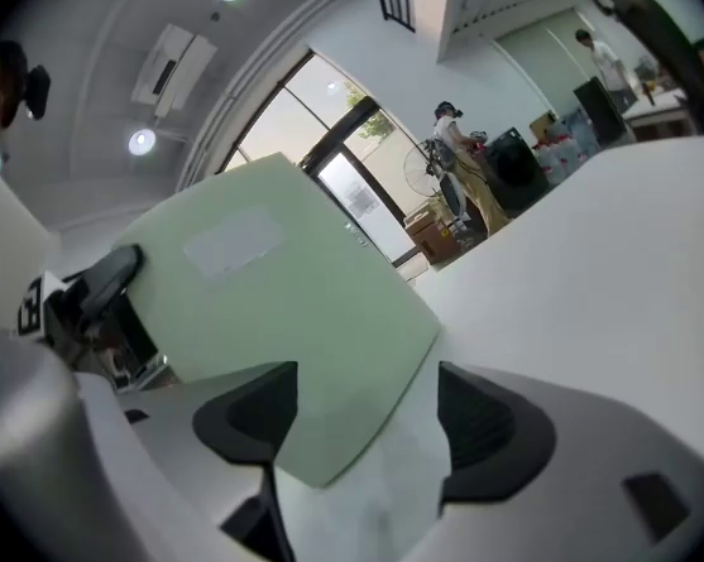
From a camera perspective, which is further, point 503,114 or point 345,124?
point 345,124

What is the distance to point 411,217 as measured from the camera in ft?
8.519

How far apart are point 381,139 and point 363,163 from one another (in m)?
0.506

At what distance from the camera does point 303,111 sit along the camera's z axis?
271.5 centimetres

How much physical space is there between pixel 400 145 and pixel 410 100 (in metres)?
0.737

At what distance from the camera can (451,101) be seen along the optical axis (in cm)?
184.8

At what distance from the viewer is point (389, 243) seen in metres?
3.299

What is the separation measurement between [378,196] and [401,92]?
171.5 cm

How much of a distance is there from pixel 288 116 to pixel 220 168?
2163 millimetres

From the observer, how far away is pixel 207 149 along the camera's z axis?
3013 millimetres

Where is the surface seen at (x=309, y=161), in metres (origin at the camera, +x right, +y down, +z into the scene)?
(-0.805, -2.155, 3.031)

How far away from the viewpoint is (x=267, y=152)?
320.0 centimetres

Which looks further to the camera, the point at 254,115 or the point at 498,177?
the point at 254,115

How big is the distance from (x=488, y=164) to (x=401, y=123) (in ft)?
4.845

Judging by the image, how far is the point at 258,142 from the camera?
10.379 ft

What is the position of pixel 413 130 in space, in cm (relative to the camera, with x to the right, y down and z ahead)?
(89.1, -221.4, 223.0)

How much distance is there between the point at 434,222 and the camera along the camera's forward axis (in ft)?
7.251

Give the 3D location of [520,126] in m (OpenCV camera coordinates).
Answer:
(2.440, -2.232, 1.650)

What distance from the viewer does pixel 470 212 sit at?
194.6 cm

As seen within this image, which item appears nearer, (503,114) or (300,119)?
(503,114)

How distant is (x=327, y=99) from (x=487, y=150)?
2829 millimetres
